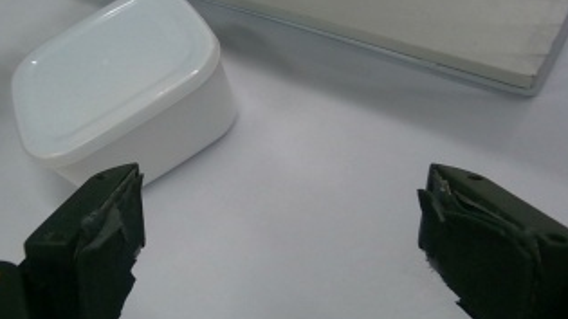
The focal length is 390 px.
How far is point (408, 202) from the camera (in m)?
0.21
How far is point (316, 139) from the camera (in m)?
0.24
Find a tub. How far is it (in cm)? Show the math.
Location: (123, 76)
Endpoints: (31, 154), (216, 38)
Span in pixels = sqrt((216 - 31)^2 + (154 - 38)^2) = 218 px
Actual span ≈ 11.8 cm
Distance from the camera = focal length * actual span / span in pixels = 390 * 11.8 / 218 = 21.1 cm
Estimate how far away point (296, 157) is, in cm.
23.9
